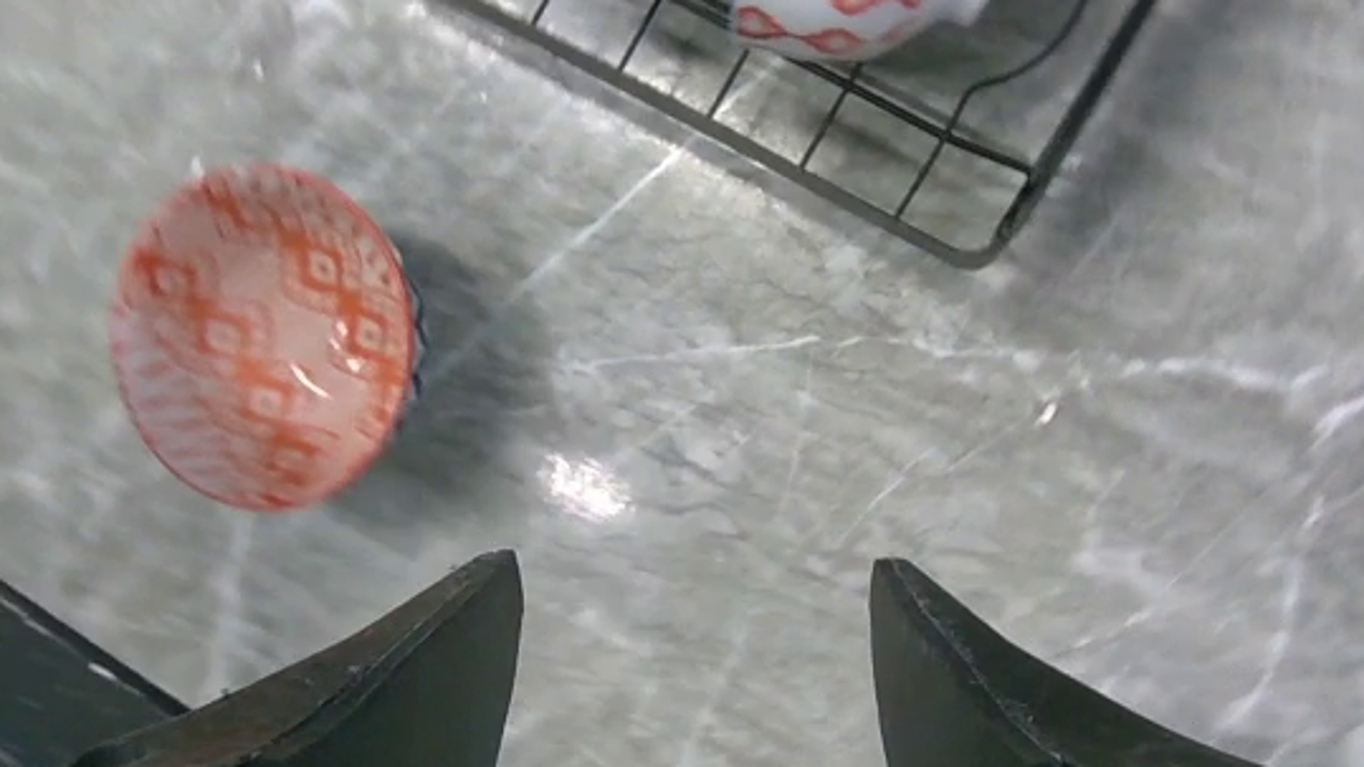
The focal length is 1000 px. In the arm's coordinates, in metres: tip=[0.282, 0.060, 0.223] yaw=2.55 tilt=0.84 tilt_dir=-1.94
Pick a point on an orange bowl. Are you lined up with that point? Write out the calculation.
Orange bowl: pixel (264, 322)
Going straight down, the gripper lands at: (861, 468)
Error right in the picture ~ -0.227 m
Error up in the picture ~ 0.055 m
Picture right, in the arm's axes = (cos(yaw), sin(yaw)) = (cos(2.55), sin(2.55)) = (-0.830, 0.558)
Picture up, in the arm's axes = (-sin(yaw), cos(yaw)) = (-0.558, -0.830)
Move = error right * picture right + error up * picture up = -0.227 * (-0.830, 0.558) + 0.055 * (-0.558, -0.830) = (0.158, -0.172) m
Goal = tip + move = (0.282, 0.060) + (0.158, -0.172) = (0.440, -0.112) m
Length of the move = sqrt(0.158**2 + (-0.172)**2) = 0.234 m
Lined up (within 0.02 m)? 0.234 >= 0.02, so no
